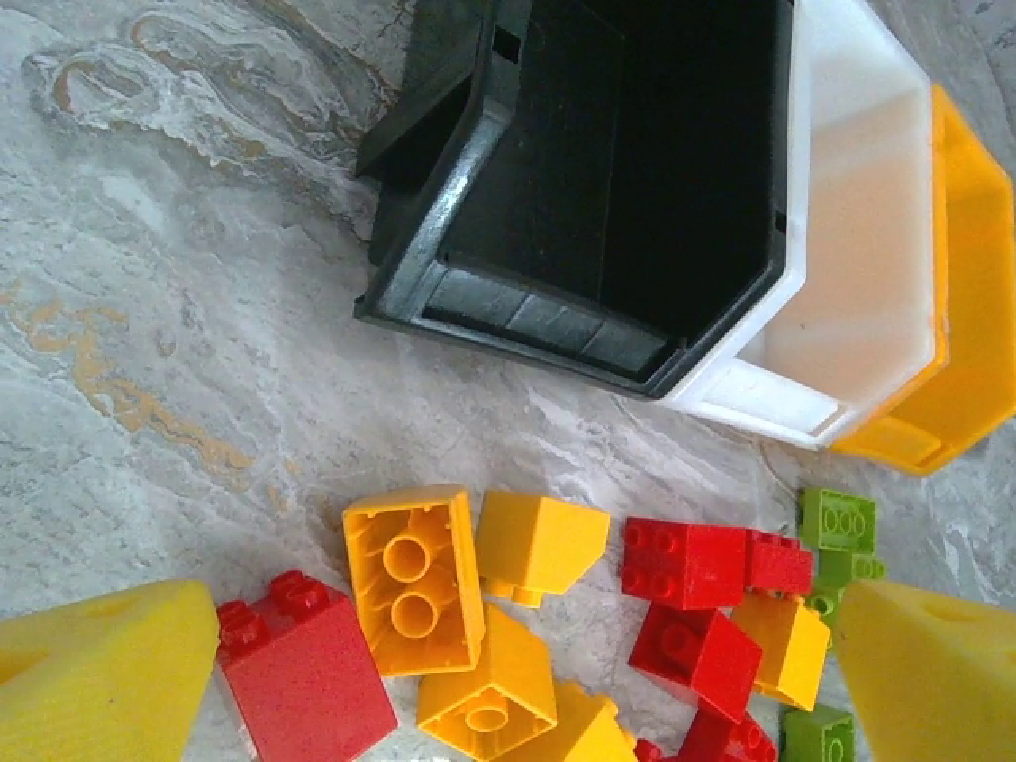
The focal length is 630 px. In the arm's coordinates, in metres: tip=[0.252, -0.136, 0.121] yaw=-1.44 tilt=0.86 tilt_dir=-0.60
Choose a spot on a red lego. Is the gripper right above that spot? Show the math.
Red lego: pixel (294, 658)
Spot straight below the gripper: (292, 549)
Error right in the picture ≈ -0.007 m
Error up in the picture ≈ -0.023 m
Picture right, in the arm's axes = (cos(yaw), sin(yaw)) = (cos(-1.44), sin(-1.44)) = (0.130, -0.991)
Picture up, in the arm's axes = (-sin(yaw), cos(yaw)) = (0.991, 0.130)
Move = error right × picture right + error up × picture up = -0.007 × (0.130, -0.991) + (-0.023) × (0.991, 0.130) = (-0.024, 0.004) m
Goal = tip + move = (0.252, -0.136) + (-0.024, 0.004) = (0.228, -0.132) m
Distance to move = √((-0.024)² + 0.004²) = 0.024 m
Lined up (within 0.02 m)? 0.024 ≥ 0.02, so no
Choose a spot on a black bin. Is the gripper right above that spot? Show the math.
Black bin: pixel (580, 170)
Spot straight below the gripper: (292, 549)
Error right in the picture ≈ 0.107 m
Error up in the picture ≈ 0.145 m
Picture right, in the arm's axes = (cos(yaw), sin(yaw)) = (cos(-1.44), sin(-1.44)) = (0.130, -0.991)
Picture up, in the arm's axes = (-sin(yaw), cos(yaw)) = (0.991, 0.130)
Move = error right × picture right + error up × picture up = 0.107 × (0.130, -0.991) + 0.145 × (0.991, 0.130) = (0.158, -0.087) m
Goal = tip + move = (0.252, -0.136) + (0.158, -0.087) = (0.410, -0.223) m
Distance to move = √(0.158² + (-0.087)²) = 0.180 m
Lined up (within 0.02 m)? 0.180 ≥ 0.02, so no
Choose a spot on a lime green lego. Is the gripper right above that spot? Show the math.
Lime green lego: pixel (837, 523)
Spot straight below the gripper: (292, 549)
Error right in the picture ≈ 0.293 m
Error up in the picture ≈ -0.004 m
Picture right, in the arm's axes = (cos(yaw), sin(yaw)) = (cos(-1.44), sin(-1.44)) = (0.130, -0.991)
Picture up, in the arm's axes = (-sin(yaw), cos(yaw)) = (0.991, 0.130)
Move = error right × picture right + error up × picture up = 0.293 × (0.130, -0.991) + (-0.004) × (0.991, 0.130) = (0.034, -0.291) m
Goal = tip + move = (0.252, -0.136) + (0.034, -0.291) = (0.286, -0.427) m
Distance to move = √(0.034² + (-0.291)²) = 0.293 m
Lined up (within 0.02 m)? 0.293 ≥ 0.02, so no
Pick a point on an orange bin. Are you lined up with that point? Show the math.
Orange bin: pixel (954, 405)
Spot straight below the gripper: (292, 549)
Error right in the picture ≈ 0.360 m
Error up in the picture ≈ 0.062 m
Picture right, in the arm's axes = (cos(yaw), sin(yaw)) = (cos(-1.44), sin(-1.44)) = (0.130, -0.991)
Picture up, in the arm's axes = (-sin(yaw), cos(yaw)) = (0.991, 0.130)
Move = error right × picture right + error up × picture up = 0.360 × (0.130, -0.991) + 0.062 × (0.991, 0.130) = (0.108, -0.349) m
Goal = tip + move = (0.252, -0.136) + (0.108, -0.349) = (0.360, -0.485) m
Distance to move = √(0.108² + (-0.349)²) = 0.365 m
Lined up (within 0.02 m)? 0.365 ≥ 0.02, so no
